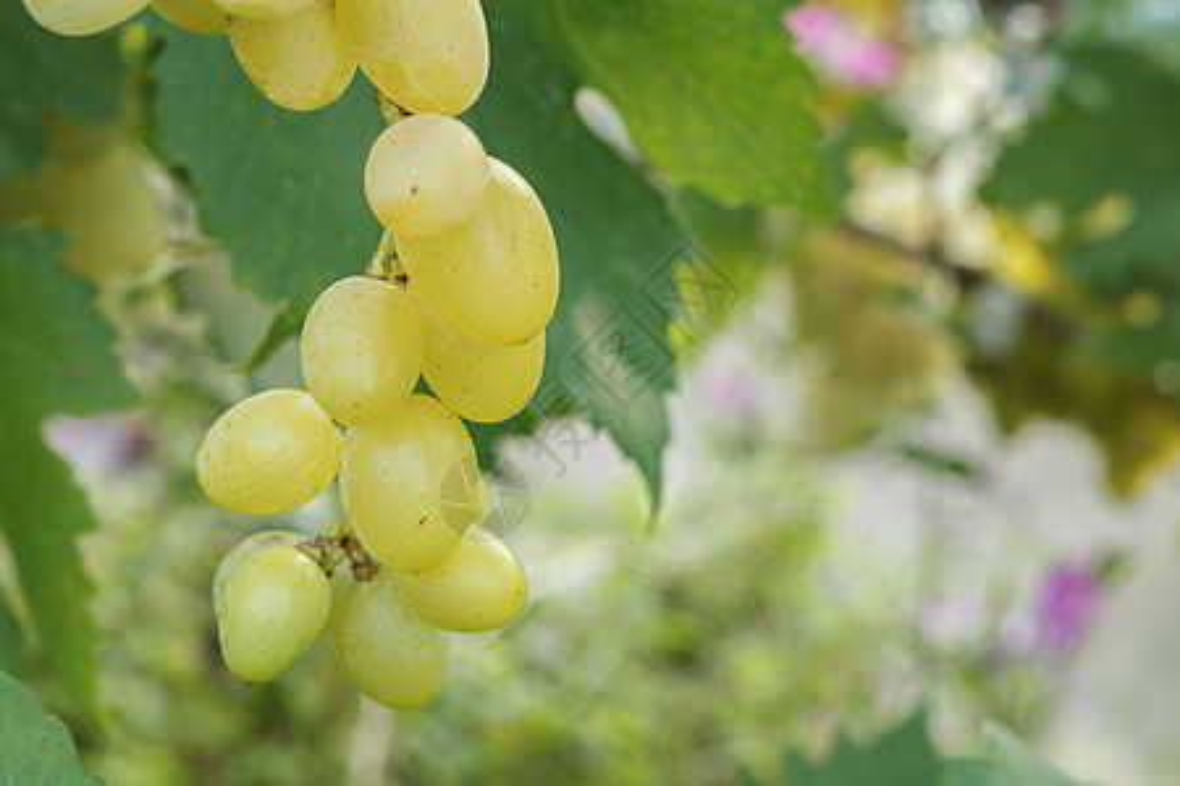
Operator: Camera distance of the green grape located at (x=491, y=265)? In inches, please.
Robot: ~8.8 inches
Operator: Say the depth of the grape stem located at (x=339, y=551). In inches, please.
Robot: ~9.6 inches
Operator: Looking at this photo, is the spot at pixel (x=449, y=268) farther from the camera than the spot at pixel (x=646, y=11)?
Robot: no
Operator: What's the distance from my viewpoint to the spot at pixel (x=407, y=640)? In inches, please.
Robot: ~9.8 inches
Operator: What's the z-distance of the spot at pixel (x=525, y=124) from the camera? In inches, please.
Robot: ~14.2 inches
Operator: Please determine how far apart the spot at pixel (x=449, y=268) and the green grape located at (x=491, y=265) are. In inches, please.
Robot: ~0.2 inches
